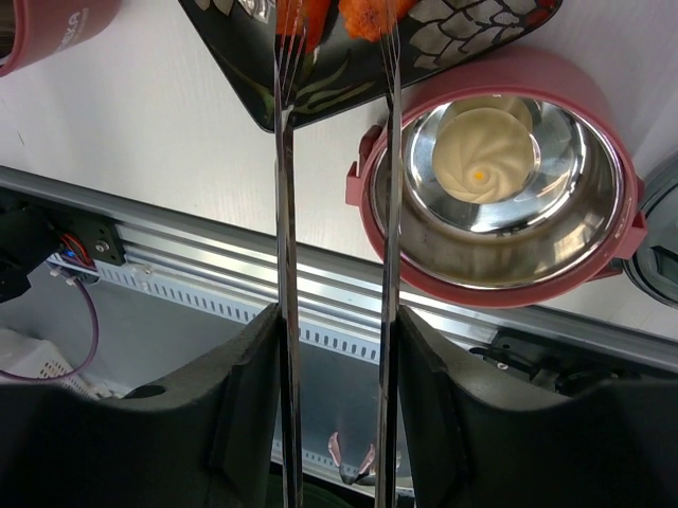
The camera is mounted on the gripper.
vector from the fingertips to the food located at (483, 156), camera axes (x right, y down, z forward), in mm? [81, -77, 83]
